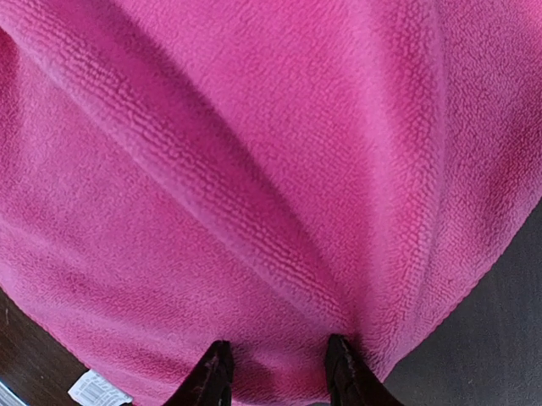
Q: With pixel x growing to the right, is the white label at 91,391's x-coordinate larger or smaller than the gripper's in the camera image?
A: Smaller.
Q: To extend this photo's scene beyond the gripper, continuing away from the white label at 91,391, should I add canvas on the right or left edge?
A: Right.
